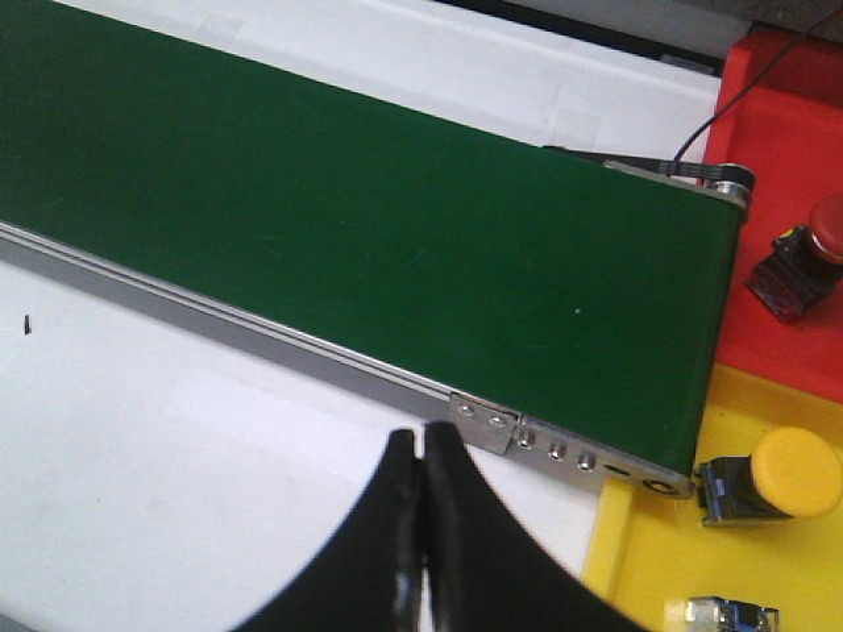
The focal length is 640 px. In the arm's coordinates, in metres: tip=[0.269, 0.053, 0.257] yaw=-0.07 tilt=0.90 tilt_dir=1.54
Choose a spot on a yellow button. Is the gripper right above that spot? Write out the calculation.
Yellow button: at (797, 474)
Where the gripper would land: (451, 593)
Error right in the picture ≈ 0.146 m
Error up in the picture ≈ 0.040 m
Picture right, in the arm's axes = (cos(yaw), sin(yaw)) = (cos(-0.07), sin(-0.07)) = (0.998, -0.070)
Picture up, in the arm's axes = (-sin(yaw), cos(yaw)) = (0.070, 0.998)
Move = error right · picture right + error up · picture up = 0.146 · (0.998, -0.070) + 0.040 · (0.070, 0.998) = (0.149, 0.030) m
New position = tip + move = (0.269, 0.053) + (0.149, 0.030) = (0.418, 0.083) m
Distance to move = √(0.149² + 0.030²) = 0.152 m
Lined up (within 0.02 m)? 0.152 ≥ 0.02, so no
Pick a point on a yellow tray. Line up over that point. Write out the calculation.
Yellow tray: at (653, 556)
Where the gripper would land: (451, 593)
Error right in the picture ≈ 0.102 m
Error up in the picture ≈ 0.022 m
Picture right, in the arm's axes = (cos(yaw), sin(yaw)) = (cos(-0.07), sin(-0.07)) = (0.998, -0.070)
Picture up, in the arm's axes = (-sin(yaw), cos(yaw)) = (0.070, 0.998)
Move = error right · picture right + error up · picture up = 0.102 · (0.998, -0.070) + 0.022 · (0.070, 0.998) = (0.103, 0.015) m
New position = tip + move = (0.269, 0.053) + (0.103, 0.015) = (0.372, 0.068) m
Distance to move = √(0.103² + 0.015²) = 0.104 m
Lined up before the move (within 0.02 m)? 0.104 ≥ 0.02, so no
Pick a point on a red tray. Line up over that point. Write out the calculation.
Red tray: at (783, 132)
Where the gripper would land: (451, 593)
Error right in the picture ≈ 0.237 m
Error up in the picture ≈ 0.288 m
Picture right, in the arm's axes = (cos(yaw), sin(yaw)) = (cos(-0.07), sin(-0.07)) = (0.998, -0.070)
Picture up, in the arm's axes = (-sin(yaw), cos(yaw)) = (0.070, 0.998)
Move = error right · picture right + error up · picture up = 0.237 · (0.998, -0.070) + 0.288 · (0.070, 0.998) = (0.257, 0.271) m
New position = tip + move = (0.269, 0.053) + (0.257, 0.271) = (0.526, 0.324) m
Distance to move = √(0.257² + 0.271²) = 0.373 m
Lined up before the move (within 0.02 m)? 0.373 ≥ 0.02, so no
